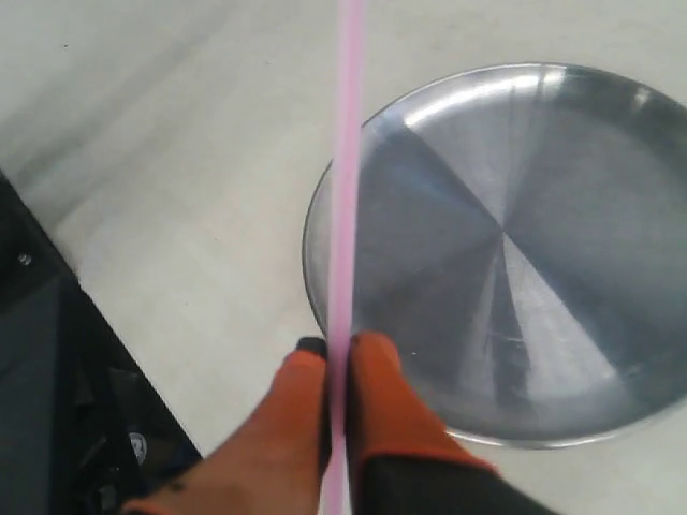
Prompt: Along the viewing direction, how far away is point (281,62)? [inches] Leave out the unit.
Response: 18.9

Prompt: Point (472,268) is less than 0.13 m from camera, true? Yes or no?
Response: no

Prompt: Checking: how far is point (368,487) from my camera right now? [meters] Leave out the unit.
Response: 0.065

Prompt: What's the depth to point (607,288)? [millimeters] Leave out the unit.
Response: 300

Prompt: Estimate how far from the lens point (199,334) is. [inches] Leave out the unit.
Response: 14.3

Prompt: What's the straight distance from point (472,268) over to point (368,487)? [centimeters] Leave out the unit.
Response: 27.6

